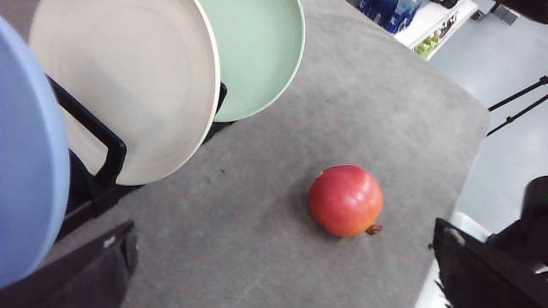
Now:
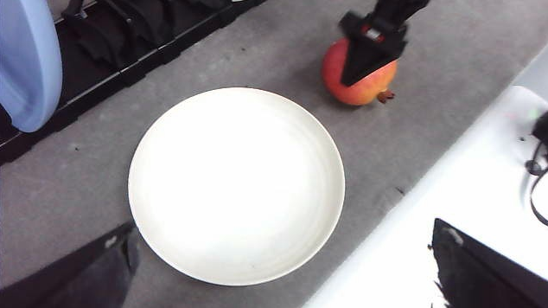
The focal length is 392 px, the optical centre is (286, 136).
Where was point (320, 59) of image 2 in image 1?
[298, 183]
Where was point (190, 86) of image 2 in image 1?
[170, 215]
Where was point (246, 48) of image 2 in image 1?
[226, 170]
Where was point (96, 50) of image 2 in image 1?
hidden
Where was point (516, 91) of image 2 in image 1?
[461, 216]
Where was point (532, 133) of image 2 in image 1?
hidden
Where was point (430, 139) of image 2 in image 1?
[409, 270]
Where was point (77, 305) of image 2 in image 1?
on the gripper
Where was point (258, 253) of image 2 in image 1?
out of view
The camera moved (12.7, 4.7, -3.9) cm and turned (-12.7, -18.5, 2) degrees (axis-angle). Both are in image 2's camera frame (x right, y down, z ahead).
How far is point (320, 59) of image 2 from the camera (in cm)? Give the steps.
Match in image 1: (298, 183)
Lens distortion: small
Corrected for the turn = (298, 183) rotated by (12.7, 18.5, -2) degrees = (431, 92)
Disparity in x = 431 − 320 = 111 px
Pixels from centre = 431 − 286 = 145 px
Depth = (focal length × move right − pixels from centre × move ahead) ÷ disparity = (392 × 12.7 − 145 × (-3.9)) ÷ 111 = (4978.4 − (-565.5)) ÷ 111 = 5543.9 ÷ 111 = 49.9 cm
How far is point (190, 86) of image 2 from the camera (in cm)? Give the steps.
Match in image 1: (170, 215)
Lens distortion: small
Corrected for the turn = (170, 215) rotated by (12.7, 18.5, -2) degrees = (302, 127)
Disparity in x = 302 − 190 = 112 px
Pixels from centre = 302 − 286 = 16 px
Depth = (focal length × move right − pixels from centre × move ahead) ÷ disparity = (392 × 12.7 − 16 × (-3.9)) ÷ 112 = (4978.4 − (-62.4)) ÷ 112 = 5040.8 ÷ 112 = 45.0 cm
